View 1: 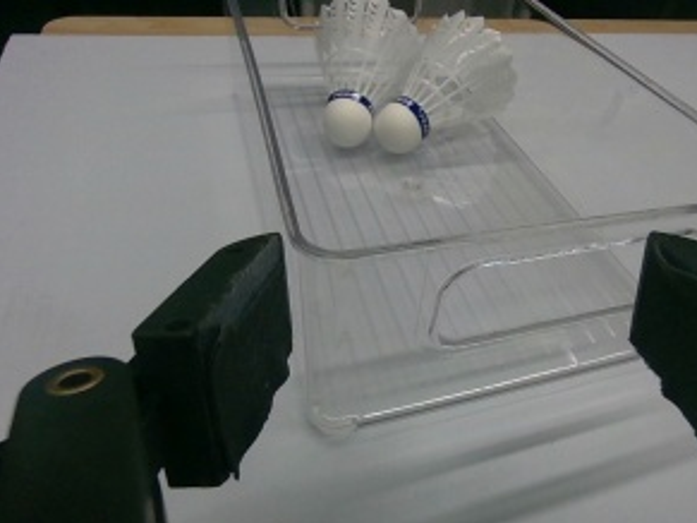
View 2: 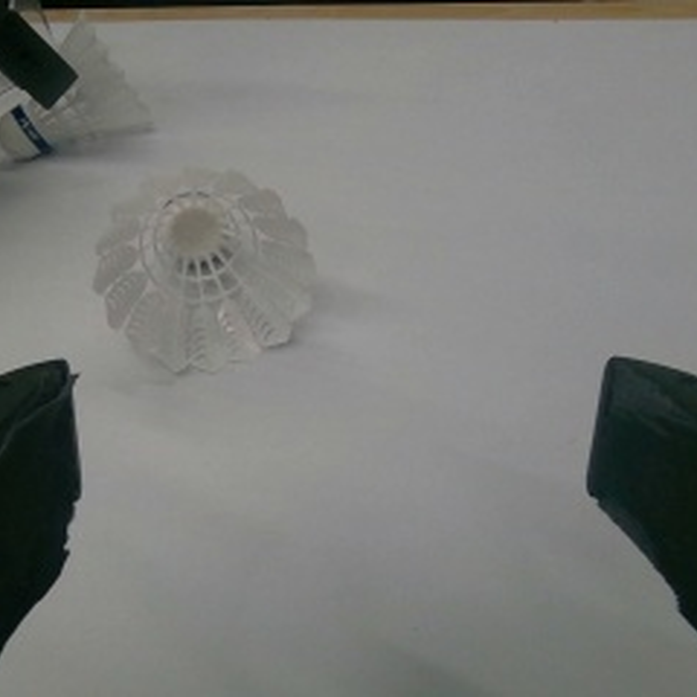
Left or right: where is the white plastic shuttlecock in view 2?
left

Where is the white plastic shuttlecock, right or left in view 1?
right

